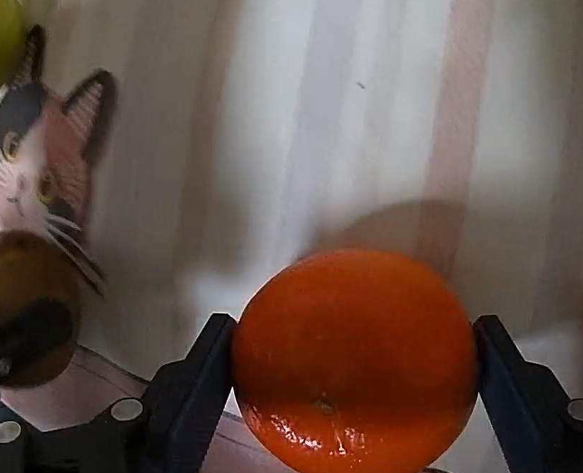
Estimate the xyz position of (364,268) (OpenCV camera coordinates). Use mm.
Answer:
(17, 8, 101)

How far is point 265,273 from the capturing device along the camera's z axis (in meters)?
0.15

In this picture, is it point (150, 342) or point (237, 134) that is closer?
point (237, 134)

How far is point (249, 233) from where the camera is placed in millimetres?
150

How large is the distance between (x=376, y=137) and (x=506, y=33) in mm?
53

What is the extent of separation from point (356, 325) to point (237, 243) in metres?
0.07

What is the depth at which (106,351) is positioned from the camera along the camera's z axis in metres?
0.18

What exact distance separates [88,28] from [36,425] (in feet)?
0.74

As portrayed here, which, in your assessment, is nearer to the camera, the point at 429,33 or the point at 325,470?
the point at 325,470

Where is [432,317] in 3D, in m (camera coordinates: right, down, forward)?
(0.031, 0.018, 0.093)

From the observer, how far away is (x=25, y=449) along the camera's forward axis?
6.6 cm

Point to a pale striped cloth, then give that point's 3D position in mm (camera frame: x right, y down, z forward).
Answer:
(356,25), at (19, -67, 128)

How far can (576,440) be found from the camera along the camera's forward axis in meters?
0.06

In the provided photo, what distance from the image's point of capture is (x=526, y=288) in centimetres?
12.0

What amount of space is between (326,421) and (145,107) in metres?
0.13

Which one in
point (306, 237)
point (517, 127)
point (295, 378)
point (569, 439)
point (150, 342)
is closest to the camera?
point (569, 439)

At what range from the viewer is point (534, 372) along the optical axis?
0.08 m

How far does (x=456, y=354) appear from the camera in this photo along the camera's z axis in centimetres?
9.2
